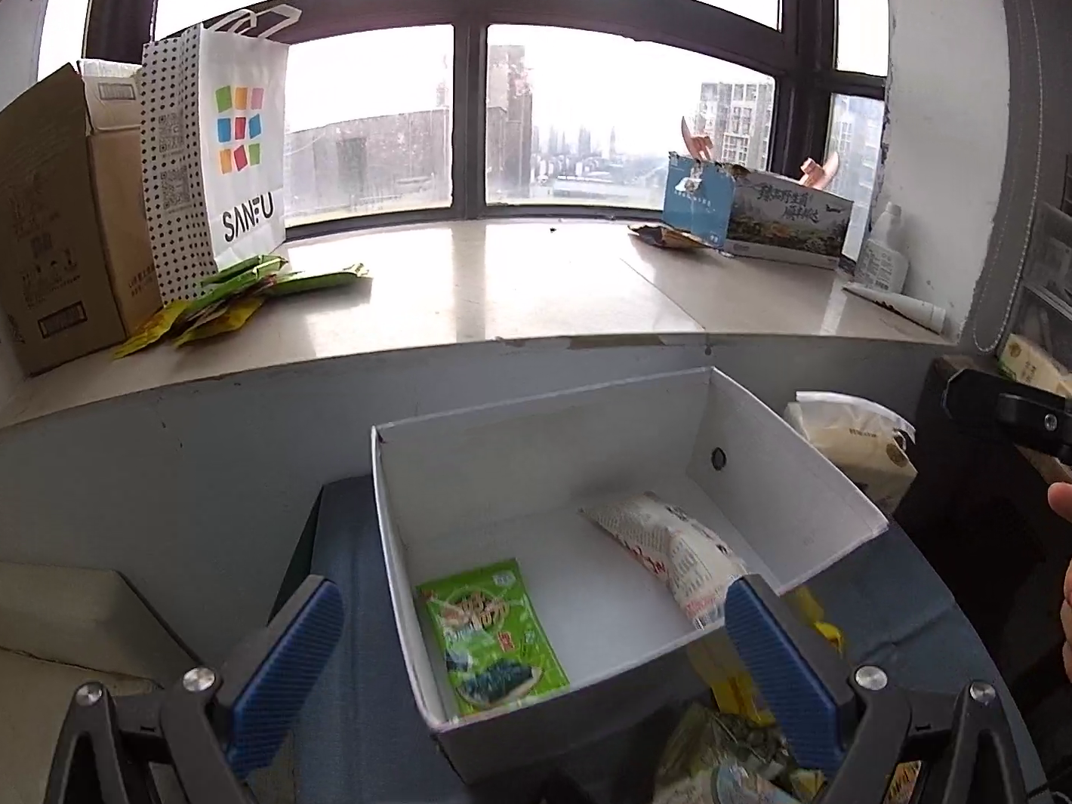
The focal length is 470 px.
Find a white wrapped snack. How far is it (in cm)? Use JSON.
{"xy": [663, 553], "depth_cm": 31.3}
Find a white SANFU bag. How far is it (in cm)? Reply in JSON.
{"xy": [241, 142], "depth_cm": 48.0}
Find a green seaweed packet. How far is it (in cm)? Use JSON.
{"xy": [490, 636], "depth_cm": 29.1}
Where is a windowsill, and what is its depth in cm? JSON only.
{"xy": [516, 285], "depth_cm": 49.6}
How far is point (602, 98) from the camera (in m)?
0.723
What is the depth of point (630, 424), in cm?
37.7
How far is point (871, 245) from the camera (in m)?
0.621
